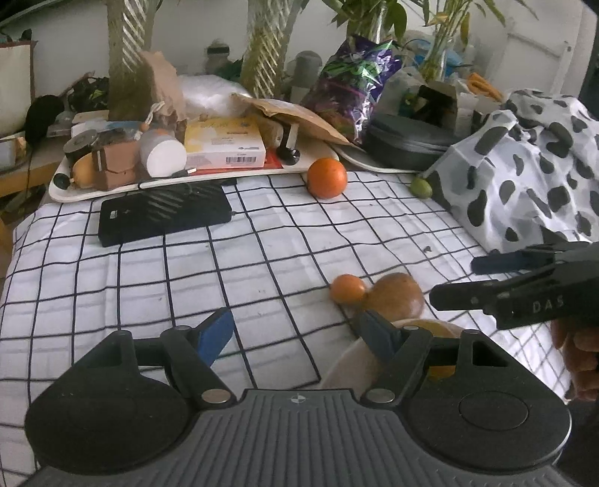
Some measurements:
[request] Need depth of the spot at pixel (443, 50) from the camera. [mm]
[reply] It's 500 millimeters away.
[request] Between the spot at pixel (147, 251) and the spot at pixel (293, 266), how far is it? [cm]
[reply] Roughly 14.1 centimeters in a straight line.
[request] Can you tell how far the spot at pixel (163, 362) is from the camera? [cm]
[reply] It's about 8.3 centimeters away.
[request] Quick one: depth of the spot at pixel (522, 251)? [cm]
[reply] Its depth is about 19.2 centimeters.
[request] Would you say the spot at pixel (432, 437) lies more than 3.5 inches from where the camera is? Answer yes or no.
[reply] No
